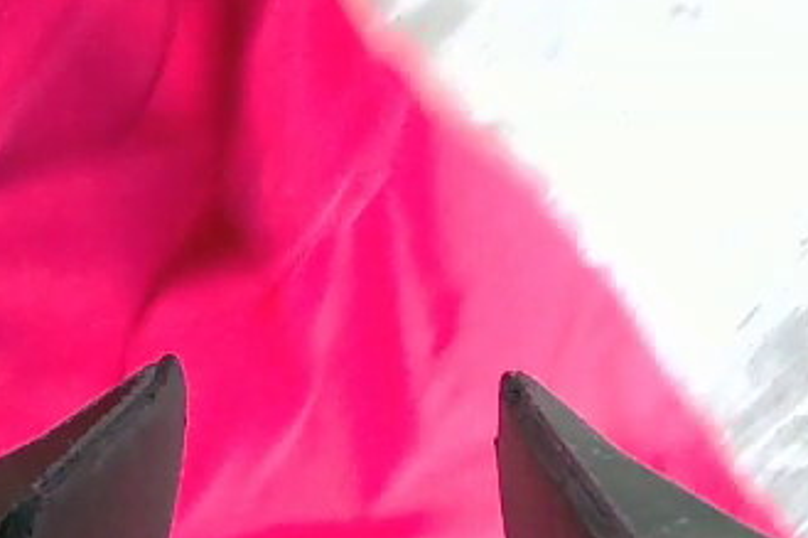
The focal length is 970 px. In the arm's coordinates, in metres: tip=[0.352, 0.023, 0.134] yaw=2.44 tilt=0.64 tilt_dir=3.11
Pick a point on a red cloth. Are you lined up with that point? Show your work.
Red cloth: at (209, 180)
Going straight down, the gripper lands at: (119, 145)
Gap right in the picture: about 0.022 m
Gap up in the picture: about -0.013 m
Picture right, in the arm's axes = (cos(yaw), sin(yaw)) = (cos(2.44), sin(2.44)) = (-0.764, 0.645)
Picture up, in the arm's axes = (-sin(yaw), cos(yaw)) = (-0.645, -0.764)
Move = gap right * picture right + gap up * picture up = 0.022 * (-0.764, 0.645) + (-0.013) * (-0.645, -0.764) = (-0.008, 0.024) m
Goal = tip + move = (0.352, 0.023) + (-0.008, 0.024) = (0.344, 0.047) m
Distance to move = sqrt((-0.008)^2 + 0.024^2) = 0.025 m
Lined up (within 0.02 m)? 0.025 >= 0.02, so no
